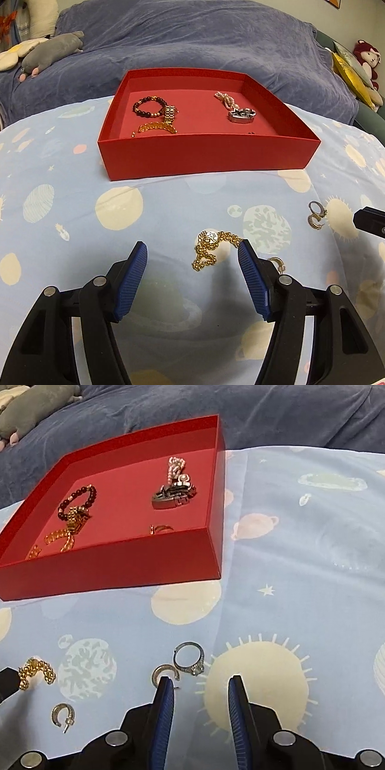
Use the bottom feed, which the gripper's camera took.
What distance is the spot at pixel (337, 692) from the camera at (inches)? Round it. 5 in
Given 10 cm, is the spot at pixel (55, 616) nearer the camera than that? No
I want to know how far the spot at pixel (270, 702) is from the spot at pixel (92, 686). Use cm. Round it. 12 cm
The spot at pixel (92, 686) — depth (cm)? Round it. 18 cm
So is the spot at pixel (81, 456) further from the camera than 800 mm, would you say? No
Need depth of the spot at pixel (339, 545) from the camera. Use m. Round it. 0.20 m
